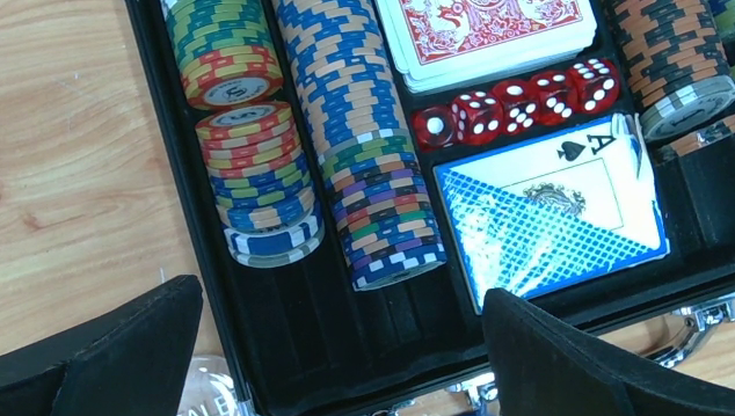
(1) What's the z-distance of pixel (592, 227) from the camera? Give it in cm.
Solution: 22 centimetres
(2) Depth to pixel (202, 198), please. Give it in cm.
Solution: 20 centimetres
(3) From the camera, how far is pixel (682, 2)? Give it in cm.
Solution: 22 centimetres
(4) For this image, determine the depth of pixel (286, 246). Give it in cm.
Solution: 19 centimetres
